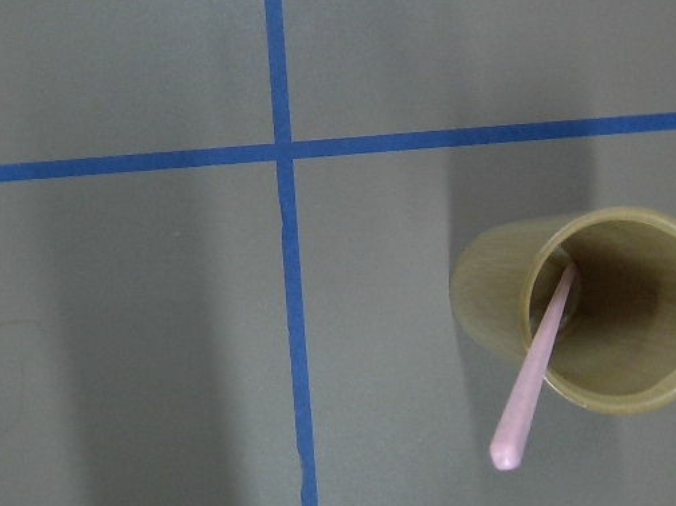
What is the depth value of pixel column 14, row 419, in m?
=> Around 0.366m
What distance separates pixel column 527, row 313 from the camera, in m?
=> Around 0.247m
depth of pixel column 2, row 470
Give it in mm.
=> Around 367mm
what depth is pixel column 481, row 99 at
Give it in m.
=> Around 0.371m
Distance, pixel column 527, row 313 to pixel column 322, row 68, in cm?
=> Around 19.7cm
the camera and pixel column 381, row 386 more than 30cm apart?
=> Yes
